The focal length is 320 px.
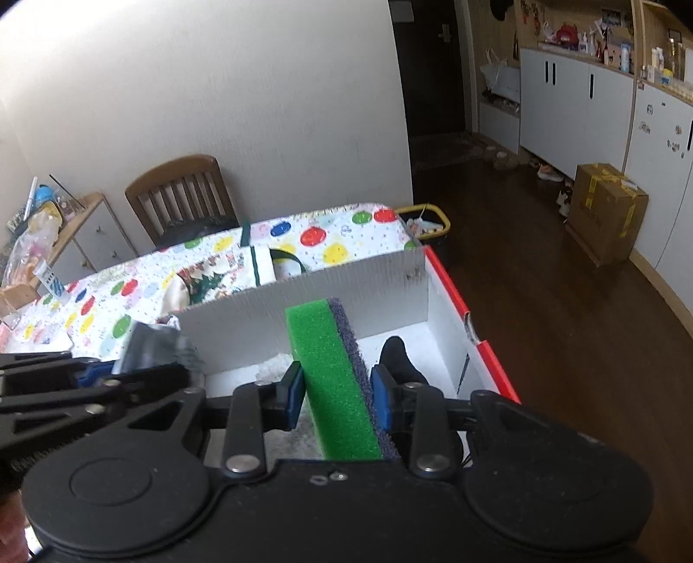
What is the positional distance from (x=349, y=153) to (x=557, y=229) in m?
1.263

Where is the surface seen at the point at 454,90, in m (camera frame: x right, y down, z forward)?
(1.024, -1.835, 2.336)

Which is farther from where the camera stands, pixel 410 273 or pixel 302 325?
pixel 410 273

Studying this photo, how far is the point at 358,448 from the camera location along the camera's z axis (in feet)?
0.381

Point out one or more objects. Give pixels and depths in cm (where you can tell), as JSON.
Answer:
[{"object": "white fluffy cloth", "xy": [273, 365], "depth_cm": 33.9}, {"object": "box", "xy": [303, 299]}, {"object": "wooden chair", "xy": [182, 195], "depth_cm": 115.0}, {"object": "green sponge", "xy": [329, 372], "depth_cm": 13.6}, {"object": "cardboard carton", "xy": [606, 211], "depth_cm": 110.6}]

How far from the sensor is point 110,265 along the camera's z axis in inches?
41.71

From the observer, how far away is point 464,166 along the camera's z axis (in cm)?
218.9

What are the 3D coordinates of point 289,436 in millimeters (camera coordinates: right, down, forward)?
(-44, 123, 263)

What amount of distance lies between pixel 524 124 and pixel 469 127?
0.797 meters

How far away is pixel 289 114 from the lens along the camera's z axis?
3.391 ft

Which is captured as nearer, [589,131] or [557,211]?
[589,131]

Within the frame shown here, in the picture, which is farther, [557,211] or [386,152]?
[557,211]

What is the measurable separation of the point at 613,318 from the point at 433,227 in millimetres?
942

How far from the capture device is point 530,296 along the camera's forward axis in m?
1.243

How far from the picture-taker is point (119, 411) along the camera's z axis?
0.104 meters

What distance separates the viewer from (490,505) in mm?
42

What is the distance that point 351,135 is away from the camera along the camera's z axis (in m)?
1.127

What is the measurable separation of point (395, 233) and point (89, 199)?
1.294 meters
